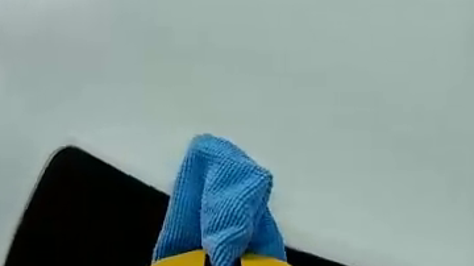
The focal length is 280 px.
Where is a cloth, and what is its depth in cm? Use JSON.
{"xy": [216, 213], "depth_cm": 9.8}
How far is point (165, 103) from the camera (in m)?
0.17
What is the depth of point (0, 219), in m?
0.15
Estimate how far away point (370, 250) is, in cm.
12.5
